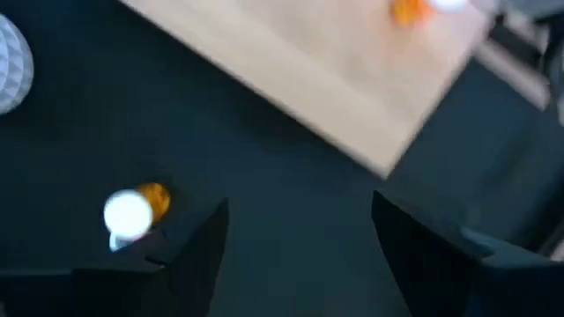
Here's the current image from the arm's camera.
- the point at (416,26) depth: 29 centimetres.
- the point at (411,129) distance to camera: 30 centimetres.
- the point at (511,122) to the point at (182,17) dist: 40 centimetres.
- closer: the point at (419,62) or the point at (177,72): The point at (419,62).
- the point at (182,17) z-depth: 28 centimetres.
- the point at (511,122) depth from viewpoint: 35 centimetres.
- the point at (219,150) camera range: 35 centimetres.
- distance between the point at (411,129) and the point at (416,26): 10 centimetres.
